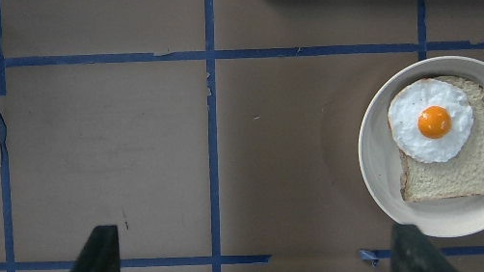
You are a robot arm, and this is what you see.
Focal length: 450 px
Q: Measuring the gap starting at the bread near [471, 173] and ending at the gripper, which direction would the ruler point, from the camera's view, right or left?
A: left
Q: If a tag for the gripper must sit beside it facing away from the fried egg near [429, 113], should it go on the gripper's right or left side?
A: left
Q: If the image gets a direction arrow showing which way the gripper must move to reach the bread near [471, 173], does it point right or left?
A: right
Q: If you push the fried egg near [429, 113] toward the centre of the photo, on which side of it are you, left or right?
A: right
Q: Would lifting the plate near [461, 216] straight up in the picture leave it on the right side of the image?
A: yes
Q: Say someone nudges the plate near [461, 216] straight toward the middle of the picture. Would it slide right or left?
A: left
